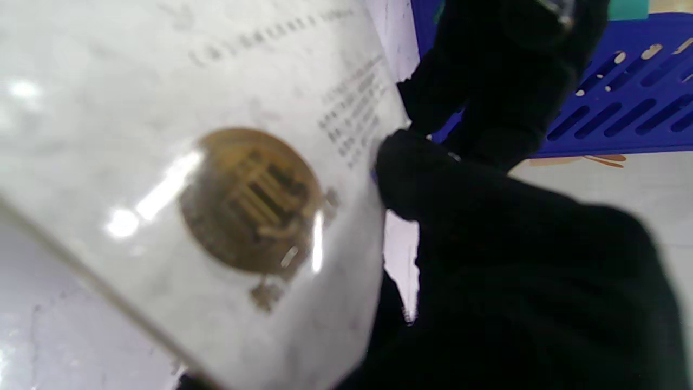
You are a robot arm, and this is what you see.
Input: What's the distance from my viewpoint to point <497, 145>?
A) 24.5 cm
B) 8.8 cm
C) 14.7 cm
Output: C) 14.7 cm
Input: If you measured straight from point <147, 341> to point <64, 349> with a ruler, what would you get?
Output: 2.8 cm
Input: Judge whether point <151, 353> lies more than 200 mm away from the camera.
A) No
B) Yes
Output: A) No
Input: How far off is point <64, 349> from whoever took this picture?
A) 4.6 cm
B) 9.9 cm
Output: B) 9.9 cm
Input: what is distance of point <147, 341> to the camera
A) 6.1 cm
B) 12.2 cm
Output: B) 12.2 cm
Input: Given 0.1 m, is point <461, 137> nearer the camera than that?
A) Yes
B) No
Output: B) No
